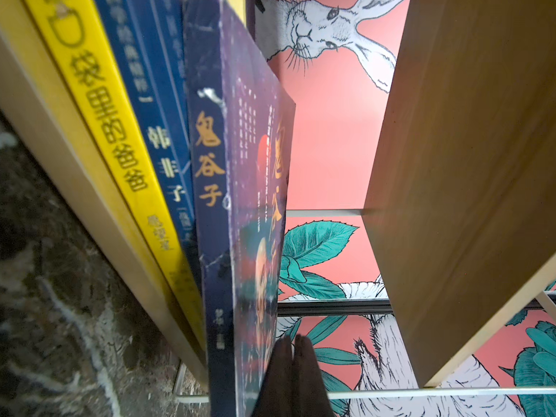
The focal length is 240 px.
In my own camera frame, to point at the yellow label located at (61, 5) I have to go up.
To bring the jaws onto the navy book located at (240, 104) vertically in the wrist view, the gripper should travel eight centimetres up.
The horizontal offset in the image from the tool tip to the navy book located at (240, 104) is two centimetres to the left.
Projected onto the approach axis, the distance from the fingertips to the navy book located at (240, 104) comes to three centimetres.
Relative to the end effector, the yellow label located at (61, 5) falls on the left.
